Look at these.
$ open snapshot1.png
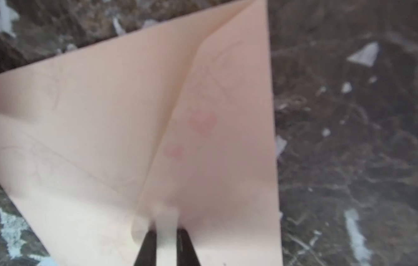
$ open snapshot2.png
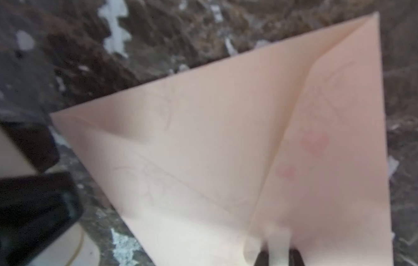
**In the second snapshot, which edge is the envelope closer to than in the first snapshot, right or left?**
right

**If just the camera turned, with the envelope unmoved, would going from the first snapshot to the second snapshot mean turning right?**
no

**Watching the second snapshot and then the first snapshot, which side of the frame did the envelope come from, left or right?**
right

